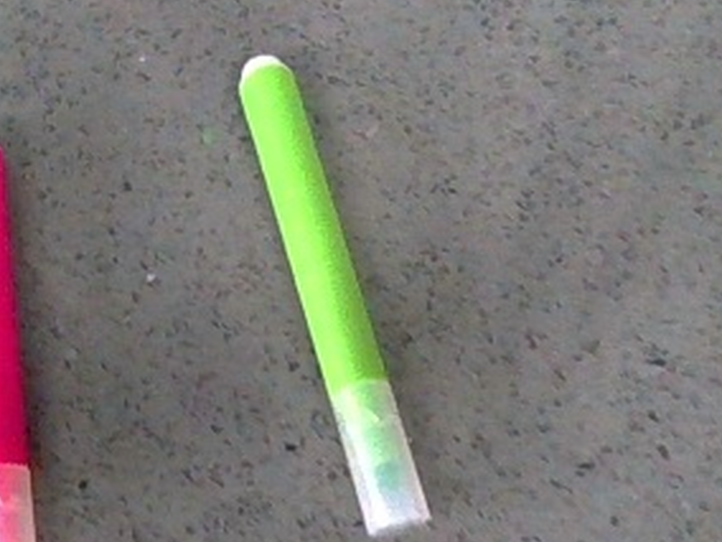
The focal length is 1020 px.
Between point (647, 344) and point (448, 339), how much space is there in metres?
0.05

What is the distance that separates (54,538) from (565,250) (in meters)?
0.15

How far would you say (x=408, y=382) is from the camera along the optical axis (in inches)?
10.05

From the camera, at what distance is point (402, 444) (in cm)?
24.1

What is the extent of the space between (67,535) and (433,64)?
0.526ft

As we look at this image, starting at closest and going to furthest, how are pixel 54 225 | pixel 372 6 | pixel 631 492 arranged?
pixel 631 492 → pixel 54 225 → pixel 372 6

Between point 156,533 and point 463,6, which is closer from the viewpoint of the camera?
point 156,533

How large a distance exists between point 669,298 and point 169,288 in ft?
0.42

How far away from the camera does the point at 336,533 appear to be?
0.24 meters

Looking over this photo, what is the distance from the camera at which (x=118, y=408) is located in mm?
256

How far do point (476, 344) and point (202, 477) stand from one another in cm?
7.7

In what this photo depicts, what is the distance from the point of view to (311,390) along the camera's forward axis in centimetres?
25.6

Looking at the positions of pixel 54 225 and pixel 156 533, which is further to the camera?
pixel 54 225

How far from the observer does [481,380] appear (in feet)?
0.83

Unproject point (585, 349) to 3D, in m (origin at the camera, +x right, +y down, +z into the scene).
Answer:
(0.055, 0.020, 0.256)

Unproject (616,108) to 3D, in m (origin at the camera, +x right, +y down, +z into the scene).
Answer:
(0.067, -0.042, 0.282)

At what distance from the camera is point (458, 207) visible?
10.75 inches

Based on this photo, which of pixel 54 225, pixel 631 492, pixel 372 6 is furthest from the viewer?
pixel 372 6

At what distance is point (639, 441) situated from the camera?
24.6 centimetres

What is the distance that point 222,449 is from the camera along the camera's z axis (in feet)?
0.82

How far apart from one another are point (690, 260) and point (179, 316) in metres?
0.13

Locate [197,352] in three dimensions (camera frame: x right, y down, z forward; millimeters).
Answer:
(-43, 21, 261)
